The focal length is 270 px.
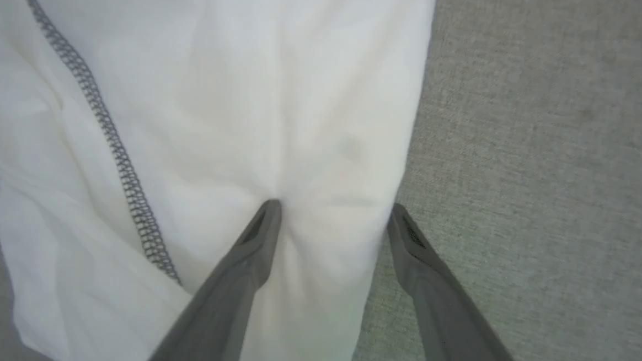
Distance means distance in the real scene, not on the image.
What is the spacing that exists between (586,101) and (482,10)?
52 millimetres

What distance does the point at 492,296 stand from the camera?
99 mm

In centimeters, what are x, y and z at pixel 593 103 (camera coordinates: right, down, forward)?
(10.2, -2.9, 9.7)

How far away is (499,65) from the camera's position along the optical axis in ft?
0.338

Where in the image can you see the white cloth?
(218, 124)

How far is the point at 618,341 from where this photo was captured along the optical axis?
9.0 centimetres

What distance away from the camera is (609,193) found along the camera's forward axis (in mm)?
94

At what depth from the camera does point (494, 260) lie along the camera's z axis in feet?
0.323

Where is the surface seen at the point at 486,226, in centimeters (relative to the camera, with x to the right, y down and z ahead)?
(6.1, 1.7, 9.8)

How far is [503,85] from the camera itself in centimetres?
10.2

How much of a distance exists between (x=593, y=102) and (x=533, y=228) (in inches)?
2.06

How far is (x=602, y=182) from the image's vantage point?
3.72 inches

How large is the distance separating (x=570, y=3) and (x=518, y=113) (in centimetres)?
4.8

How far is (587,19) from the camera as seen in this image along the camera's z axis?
0.097 m

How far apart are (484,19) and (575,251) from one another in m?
0.095
